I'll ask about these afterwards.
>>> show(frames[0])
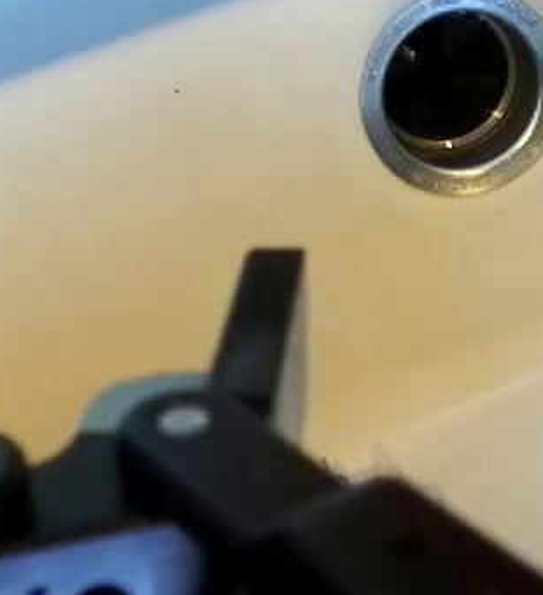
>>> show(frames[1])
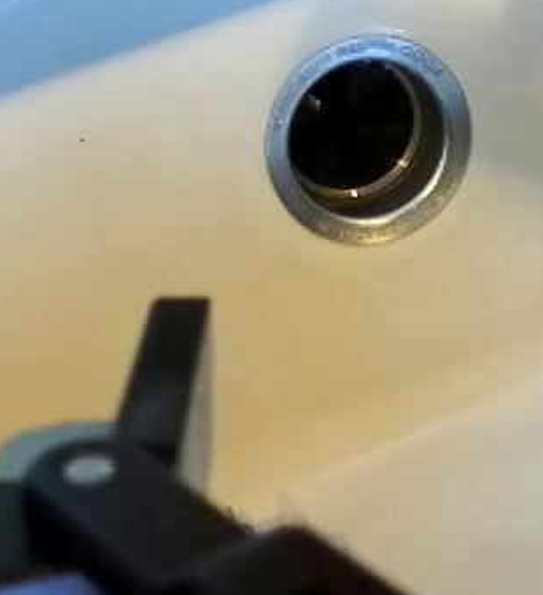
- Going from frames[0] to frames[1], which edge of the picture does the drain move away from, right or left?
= right
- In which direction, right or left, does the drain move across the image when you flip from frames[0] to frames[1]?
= left
